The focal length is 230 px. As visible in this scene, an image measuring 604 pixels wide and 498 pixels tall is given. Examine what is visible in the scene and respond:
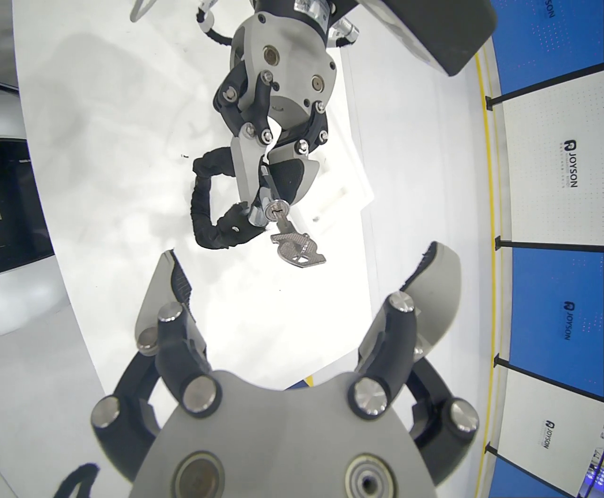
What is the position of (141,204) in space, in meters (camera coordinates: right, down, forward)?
(-0.252, -0.062, 0.364)

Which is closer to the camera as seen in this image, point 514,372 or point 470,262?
point 470,262

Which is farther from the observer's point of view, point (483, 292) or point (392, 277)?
point (483, 292)

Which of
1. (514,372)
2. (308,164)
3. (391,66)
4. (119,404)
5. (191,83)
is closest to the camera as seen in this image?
(119,404)

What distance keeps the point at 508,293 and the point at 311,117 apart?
140.20 inches

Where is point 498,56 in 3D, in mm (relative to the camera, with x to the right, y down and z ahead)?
(2225, -2037, 2188)

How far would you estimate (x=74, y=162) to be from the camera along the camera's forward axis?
315 millimetres

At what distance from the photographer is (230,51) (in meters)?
0.406

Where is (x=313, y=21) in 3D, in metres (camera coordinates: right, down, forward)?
(0.013, -0.156, 0.150)

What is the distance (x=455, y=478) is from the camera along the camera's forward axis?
240.3 cm

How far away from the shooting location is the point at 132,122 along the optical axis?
346 millimetres

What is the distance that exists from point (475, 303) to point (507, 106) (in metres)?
2.161

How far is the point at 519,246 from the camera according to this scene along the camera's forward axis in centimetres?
238.2

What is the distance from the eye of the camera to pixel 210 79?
39.6 centimetres

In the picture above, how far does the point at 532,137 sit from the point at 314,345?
10.371 feet

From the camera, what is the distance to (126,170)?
1.146 ft

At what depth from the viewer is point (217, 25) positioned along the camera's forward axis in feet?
1.283

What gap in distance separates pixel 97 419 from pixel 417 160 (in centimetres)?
202.5

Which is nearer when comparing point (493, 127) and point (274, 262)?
point (274, 262)

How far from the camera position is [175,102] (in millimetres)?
374

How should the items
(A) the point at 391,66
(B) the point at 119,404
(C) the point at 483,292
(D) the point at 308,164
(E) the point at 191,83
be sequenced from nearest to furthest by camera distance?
1. (B) the point at 119,404
2. (D) the point at 308,164
3. (E) the point at 191,83
4. (A) the point at 391,66
5. (C) the point at 483,292

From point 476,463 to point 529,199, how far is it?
3.503 metres

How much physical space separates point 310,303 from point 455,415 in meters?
0.481
